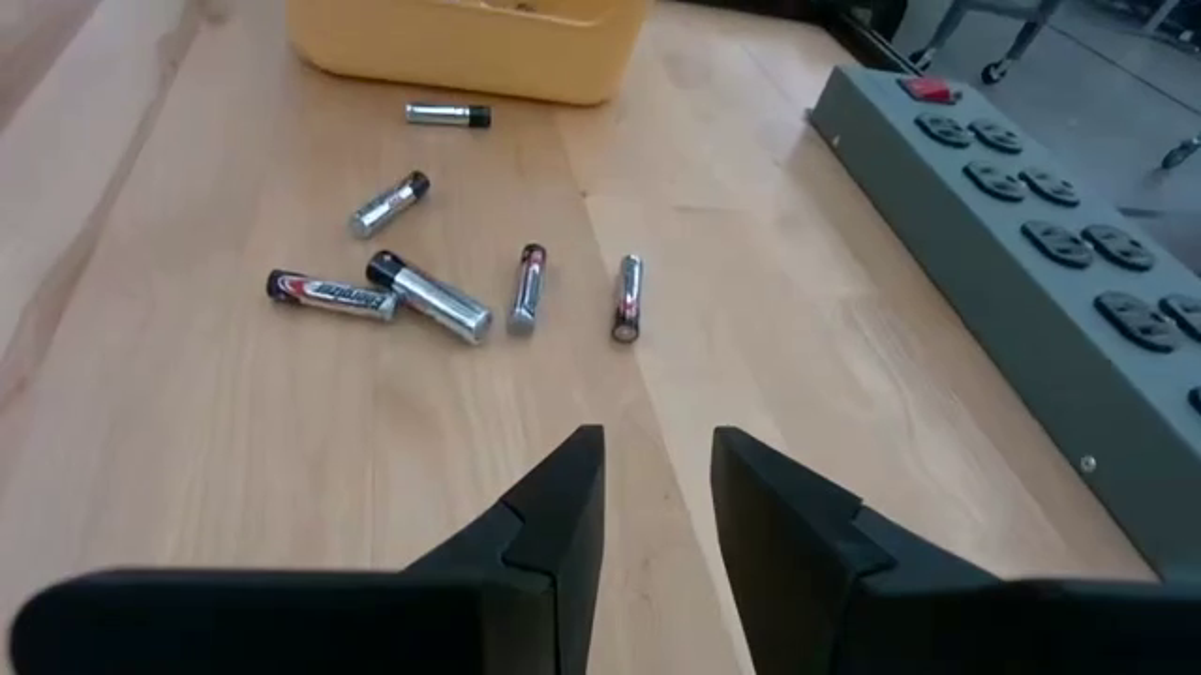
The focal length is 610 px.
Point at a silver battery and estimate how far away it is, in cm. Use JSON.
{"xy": [432, 297], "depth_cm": 21.7}
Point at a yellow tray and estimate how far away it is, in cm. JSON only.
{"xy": [532, 47], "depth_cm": 31.3}
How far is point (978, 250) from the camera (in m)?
0.29
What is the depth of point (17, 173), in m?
0.22
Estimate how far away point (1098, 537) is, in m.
0.22
